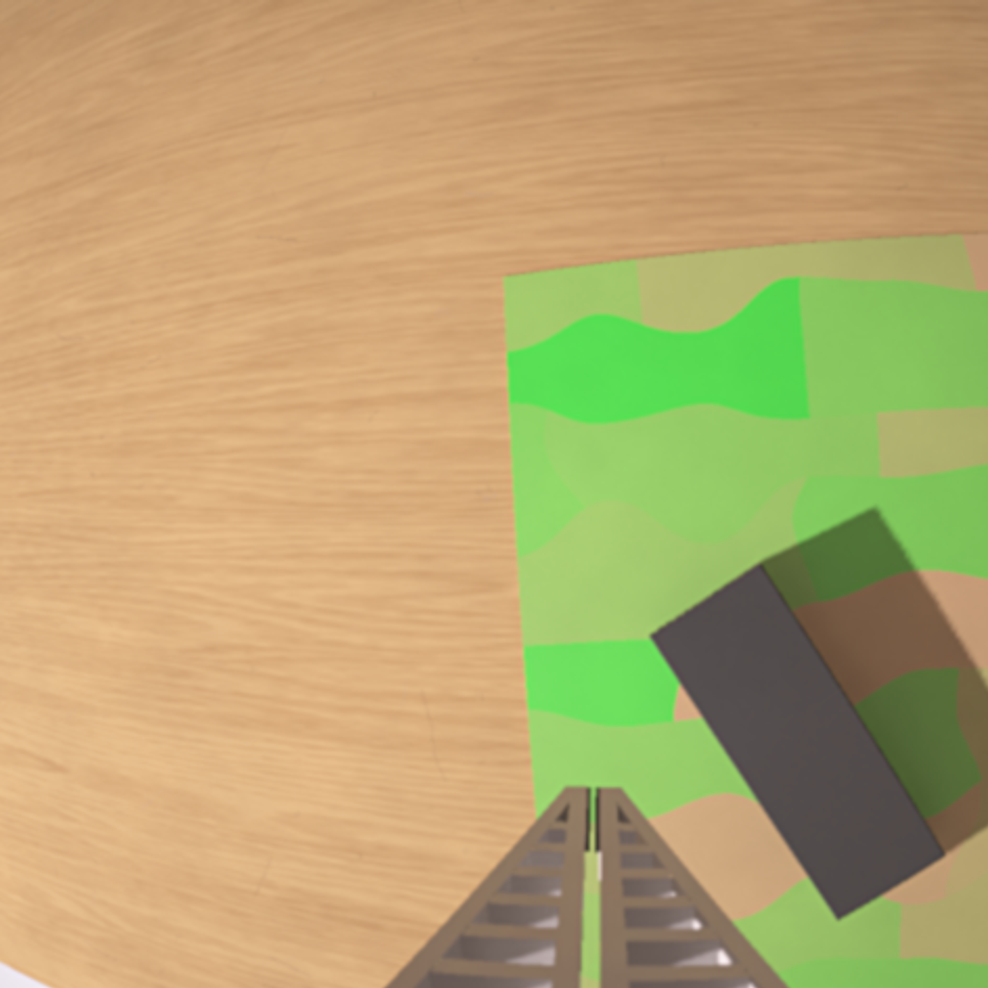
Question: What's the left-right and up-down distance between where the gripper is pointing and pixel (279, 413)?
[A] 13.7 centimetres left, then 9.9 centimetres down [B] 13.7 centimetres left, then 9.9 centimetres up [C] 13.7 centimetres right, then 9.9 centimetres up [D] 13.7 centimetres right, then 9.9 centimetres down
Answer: [B]

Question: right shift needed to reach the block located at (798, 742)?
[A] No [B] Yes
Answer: [B]

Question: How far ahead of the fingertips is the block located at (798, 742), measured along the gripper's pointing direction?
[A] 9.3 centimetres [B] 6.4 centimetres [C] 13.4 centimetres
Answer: [A]

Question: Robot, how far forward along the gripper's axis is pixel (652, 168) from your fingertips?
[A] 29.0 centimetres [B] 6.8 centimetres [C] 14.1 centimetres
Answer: [C]

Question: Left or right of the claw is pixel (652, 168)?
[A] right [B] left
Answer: [A]

